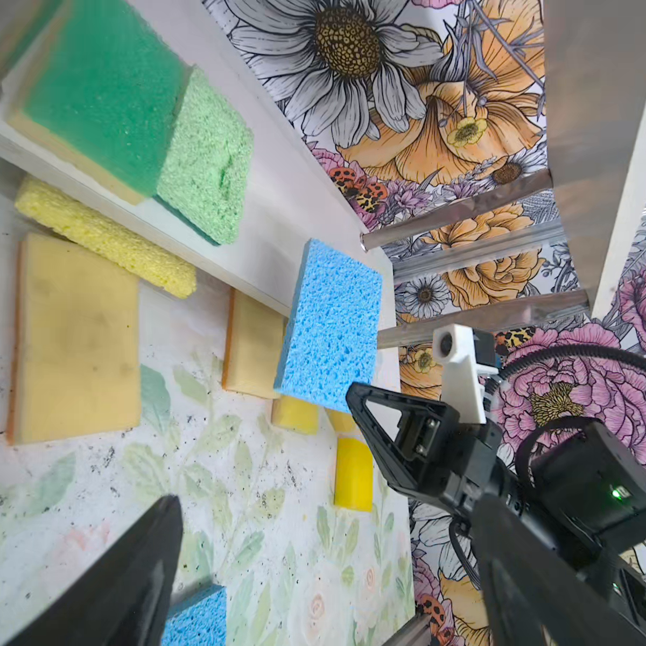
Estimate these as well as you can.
Sweeping your eyes across this photo in one direction, from which side, right or left, should you start so that the yellow sponge seen at 42,203 is seen before the small yellow block seen at 355,474? Answer: Left
Gripper's trailing side when heading for the yellow sponge seen at 42,203, camera view: right or left? Answer: Right
Suppose the image is a map with north at the bottom. Is the small yellow block seen at 355,474 north of the light blue sponge seen at 329,348? Answer: Yes
